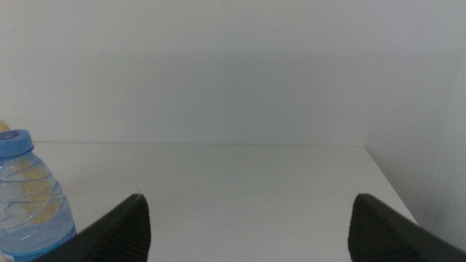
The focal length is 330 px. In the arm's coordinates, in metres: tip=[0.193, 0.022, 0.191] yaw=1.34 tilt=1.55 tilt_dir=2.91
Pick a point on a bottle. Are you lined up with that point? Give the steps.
Bottle: pixel (36, 217)
Where the gripper would land if lowered vertically: below the image
Offset right in the image: about -0.170 m
Offset up in the image: about 0.132 m
Image right, in the arm's axes = (cos(yaw), sin(yaw)) = (cos(1.34), sin(1.34)) = (0.229, 0.973)
Image up, in the arm's axes = (-sin(yaw), cos(yaw)) = (-0.973, 0.229)
Move = offset right * image right + offset up * image up = -0.170 * (0.229, 0.973) + 0.132 * (-0.973, 0.229) = (-0.167, -0.135) m
Goal = tip + move = (0.193, 0.022) + (-0.167, -0.135) = (0.026, -0.113) m
Length of the move = sqrt((-0.167)^2 + (-0.135)^2) = 0.215 m
Lined up (within 0.02 m)? 0.215 >= 0.02, so no
